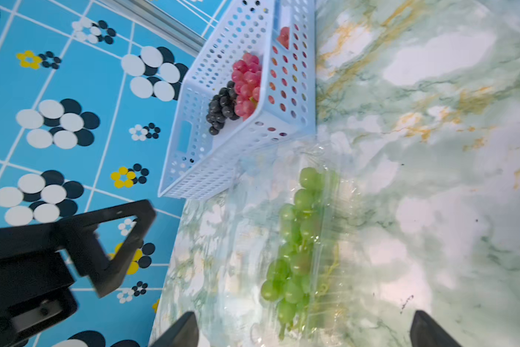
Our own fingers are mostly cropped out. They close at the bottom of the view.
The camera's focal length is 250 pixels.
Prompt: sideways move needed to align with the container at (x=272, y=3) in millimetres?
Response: 29 millimeters to the left.

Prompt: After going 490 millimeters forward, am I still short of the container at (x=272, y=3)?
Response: No.

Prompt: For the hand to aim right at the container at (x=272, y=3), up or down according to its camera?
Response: Up.

